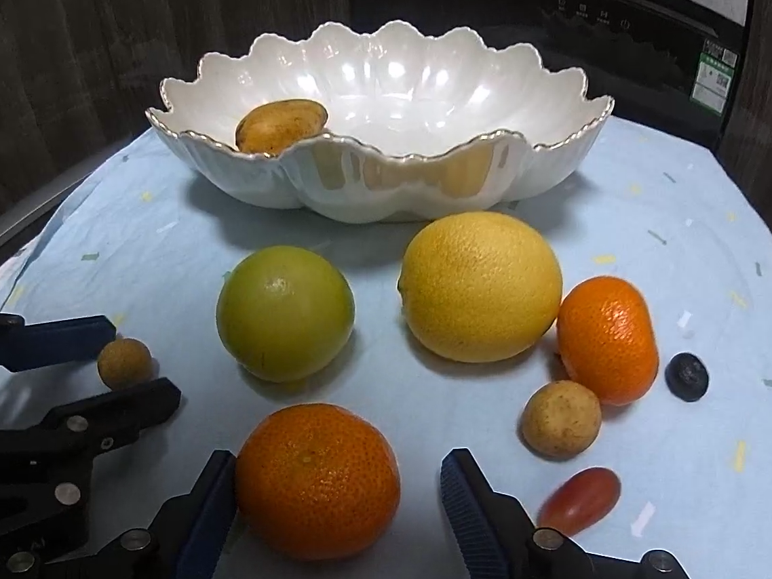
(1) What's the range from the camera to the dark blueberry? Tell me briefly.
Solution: Approximately 127 millimeters.
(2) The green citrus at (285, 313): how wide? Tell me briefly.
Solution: The green citrus at (285, 313): about 44 millimeters.
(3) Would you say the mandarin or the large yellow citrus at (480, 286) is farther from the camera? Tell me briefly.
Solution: The large yellow citrus is farther.
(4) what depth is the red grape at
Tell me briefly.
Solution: Around 103 millimeters.
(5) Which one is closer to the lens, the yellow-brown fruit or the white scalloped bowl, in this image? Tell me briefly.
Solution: I'd say the white scalloped bowl.
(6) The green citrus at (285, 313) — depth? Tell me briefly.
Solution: 126 millimeters.
